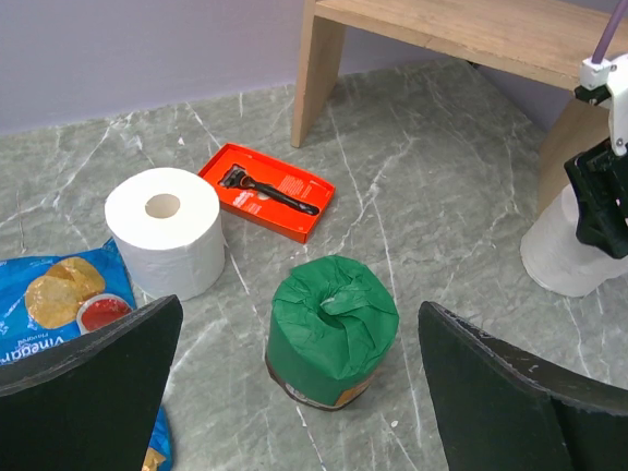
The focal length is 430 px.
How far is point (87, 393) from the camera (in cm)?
9.0
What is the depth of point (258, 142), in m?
0.651
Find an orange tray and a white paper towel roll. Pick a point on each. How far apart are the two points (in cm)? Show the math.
Orange tray: pixel (292, 180), depth ≈ 59.4 cm
White paper towel roll: pixel (161, 213), depth ≈ 44.4 cm
Difference across the image ≈ 14.2 cm
Depth difference = 59.4 - 44.4 = 15.0 cm
Straight-line distance = sqrt(difference across the image^2 + depth difference^2) = sqrt(14.2^2 + 15.0^2) = 20.7 cm
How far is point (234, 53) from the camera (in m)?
0.667
